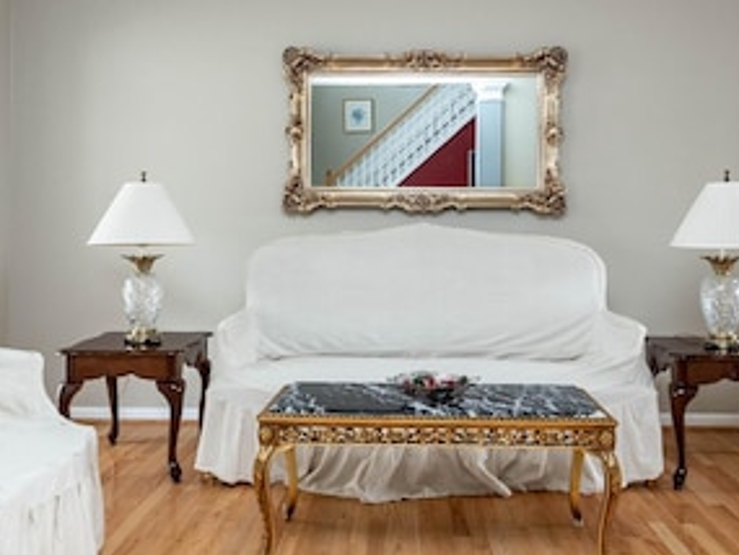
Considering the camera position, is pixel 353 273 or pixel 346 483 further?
pixel 353 273

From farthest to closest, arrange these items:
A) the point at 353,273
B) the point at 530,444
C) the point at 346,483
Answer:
the point at 353,273, the point at 346,483, the point at 530,444

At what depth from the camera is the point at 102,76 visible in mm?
4776

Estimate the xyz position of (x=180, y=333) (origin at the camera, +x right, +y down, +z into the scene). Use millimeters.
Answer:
(-967, 281, 4547)

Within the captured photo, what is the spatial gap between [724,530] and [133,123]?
11.5 ft

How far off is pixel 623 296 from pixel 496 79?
53.4 inches

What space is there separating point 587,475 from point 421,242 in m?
1.45

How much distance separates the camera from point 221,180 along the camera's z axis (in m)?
4.76

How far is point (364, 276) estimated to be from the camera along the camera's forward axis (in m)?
4.36

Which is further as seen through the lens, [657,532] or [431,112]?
[431,112]

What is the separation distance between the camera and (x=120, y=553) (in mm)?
3021

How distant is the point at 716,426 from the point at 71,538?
135 inches

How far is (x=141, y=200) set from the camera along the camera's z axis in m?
4.08

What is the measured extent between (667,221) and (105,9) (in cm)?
326

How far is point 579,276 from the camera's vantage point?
167 inches

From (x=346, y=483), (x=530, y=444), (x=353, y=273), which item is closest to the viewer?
(x=530, y=444)

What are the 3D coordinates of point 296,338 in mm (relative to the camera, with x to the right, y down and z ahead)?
(-347, 290, 4260)

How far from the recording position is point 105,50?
477 centimetres

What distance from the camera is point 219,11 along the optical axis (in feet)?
15.5

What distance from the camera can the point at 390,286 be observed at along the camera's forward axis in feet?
14.2

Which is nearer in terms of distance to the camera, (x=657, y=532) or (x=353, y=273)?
(x=657, y=532)

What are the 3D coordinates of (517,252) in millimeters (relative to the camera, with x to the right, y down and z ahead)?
(745, -127, 4354)

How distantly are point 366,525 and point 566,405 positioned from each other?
913mm
